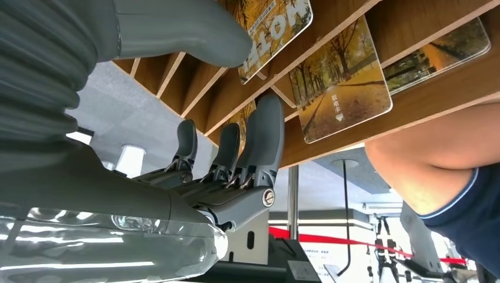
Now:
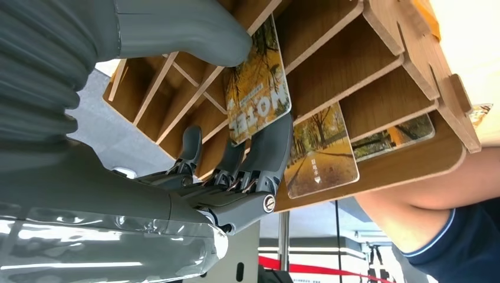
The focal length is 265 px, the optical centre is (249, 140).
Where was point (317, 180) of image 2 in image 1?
[339, 117]
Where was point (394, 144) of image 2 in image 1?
[433, 69]
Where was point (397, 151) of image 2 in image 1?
[438, 78]
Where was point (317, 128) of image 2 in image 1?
[339, 57]
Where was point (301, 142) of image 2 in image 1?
[318, 77]
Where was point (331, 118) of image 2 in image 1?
[356, 42]
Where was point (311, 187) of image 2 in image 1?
[332, 127]
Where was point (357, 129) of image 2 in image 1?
[389, 51]
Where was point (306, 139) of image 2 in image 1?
[326, 73]
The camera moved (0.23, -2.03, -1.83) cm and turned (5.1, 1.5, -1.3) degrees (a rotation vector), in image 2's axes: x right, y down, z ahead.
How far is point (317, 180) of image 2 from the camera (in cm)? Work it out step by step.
Same point in image 1: (339, 117)
Lens distortion: small
Without the rotation = (339, 117) rotated by (-5.1, -1.5, 1.3) degrees = (331, 143)
Parallax in y = 143 - 180 = -37 px
Pixels from centre = 143 - 140 = 3 px
Depth = (focal length * move down - pixels from centre * move ahead) / parallax = (265 * (-2.03) - 3 * (-1.83)) / (-37) = (-537.95 - (-5.49)) / (-37) = -532.46 / (-37) = 14.4 cm
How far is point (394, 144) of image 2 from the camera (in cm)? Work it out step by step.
Same point in image 1: (433, 69)
Lens distortion: small
Without the rotation = (433, 69) rotated by (-5.1, -1.5, 1.3) degrees = (421, 99)
Parallax in y = 99 - 144 = -45 px
Pixels from centre = 99 - 140 = -41 px
Depth = (focal length * move down - pixels from centre * move ahead) / parallax = (265 * (-2.03) - (-41) * (-1.83)) / (-45) = (-537.95 - 75.03) / (-45) = -612.98 / (-45) = 13.6 cm
